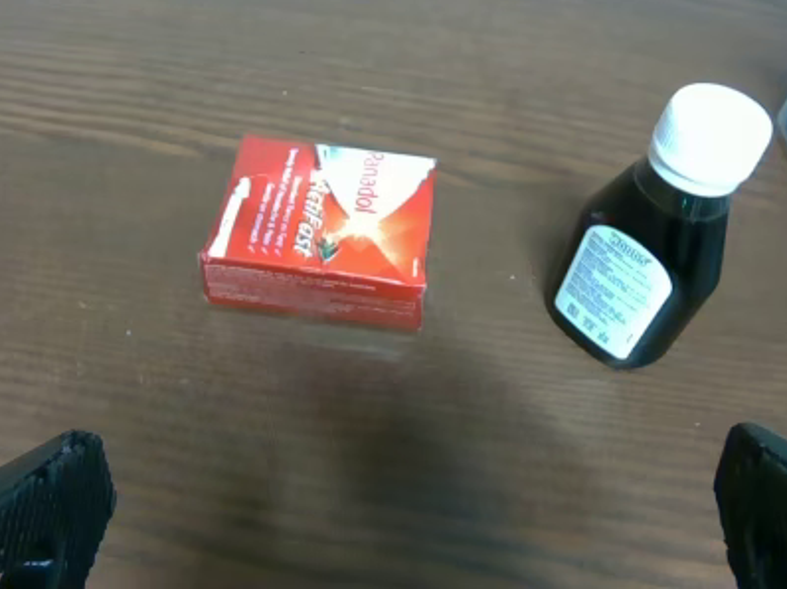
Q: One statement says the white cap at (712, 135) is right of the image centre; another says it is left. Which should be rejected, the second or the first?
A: The second.
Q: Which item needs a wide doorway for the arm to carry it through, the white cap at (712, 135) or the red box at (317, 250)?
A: The red box.
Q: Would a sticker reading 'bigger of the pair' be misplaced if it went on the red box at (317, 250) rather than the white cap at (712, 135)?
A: No.
